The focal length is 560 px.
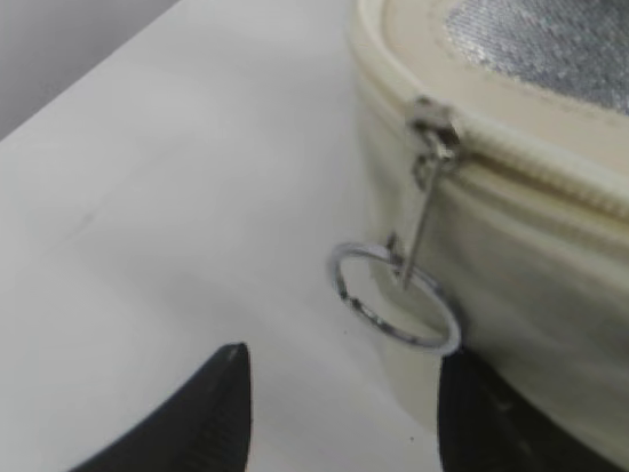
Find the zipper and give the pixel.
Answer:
(538,169)

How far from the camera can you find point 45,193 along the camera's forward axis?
259mm

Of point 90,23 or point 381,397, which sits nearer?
point 381,397

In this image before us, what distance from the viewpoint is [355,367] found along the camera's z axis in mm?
202

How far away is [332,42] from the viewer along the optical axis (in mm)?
295

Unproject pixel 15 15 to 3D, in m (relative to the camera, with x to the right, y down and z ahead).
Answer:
(-0.164, -0.122, 0.316)

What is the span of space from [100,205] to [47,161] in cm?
4.1

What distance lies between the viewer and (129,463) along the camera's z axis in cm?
7.5

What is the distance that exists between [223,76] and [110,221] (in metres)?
0.10

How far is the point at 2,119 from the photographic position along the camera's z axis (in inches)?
13.32

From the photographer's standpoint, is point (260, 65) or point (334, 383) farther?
point (260, 65)

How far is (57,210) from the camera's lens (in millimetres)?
253

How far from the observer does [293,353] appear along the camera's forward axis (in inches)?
8.18

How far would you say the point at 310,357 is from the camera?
206mm

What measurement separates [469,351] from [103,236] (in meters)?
0.18

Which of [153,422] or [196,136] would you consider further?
[196,136]

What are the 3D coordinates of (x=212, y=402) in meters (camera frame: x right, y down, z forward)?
(-0.016, 0.027, 0.091)

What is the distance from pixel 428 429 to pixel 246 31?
225 mm
